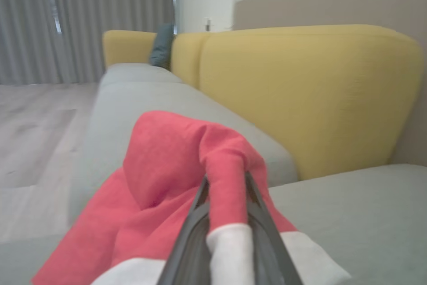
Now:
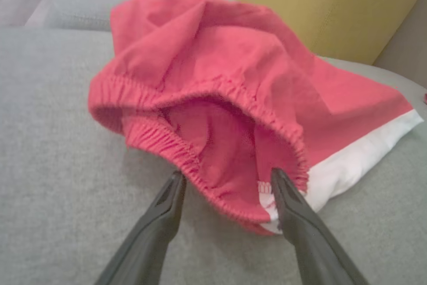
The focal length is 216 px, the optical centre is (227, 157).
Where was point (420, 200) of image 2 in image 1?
out of view
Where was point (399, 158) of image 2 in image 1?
out of view
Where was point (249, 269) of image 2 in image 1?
out of view
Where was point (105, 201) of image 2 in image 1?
out of view
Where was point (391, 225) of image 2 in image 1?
out of view
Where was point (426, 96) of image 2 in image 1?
out of view
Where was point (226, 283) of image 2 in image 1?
out of view
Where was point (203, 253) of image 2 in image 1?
out of view
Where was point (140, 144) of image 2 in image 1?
out of view
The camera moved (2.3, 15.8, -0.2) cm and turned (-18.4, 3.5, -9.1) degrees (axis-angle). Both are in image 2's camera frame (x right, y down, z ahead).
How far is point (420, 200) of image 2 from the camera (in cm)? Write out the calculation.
Same point in image 1: out of view, so can't triangulate
Depth ≈ 18.0 cm
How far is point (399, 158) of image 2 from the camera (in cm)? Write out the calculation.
Same point in image 1: out of view, so can't triangulate
Depth ≈ 21.0 cm
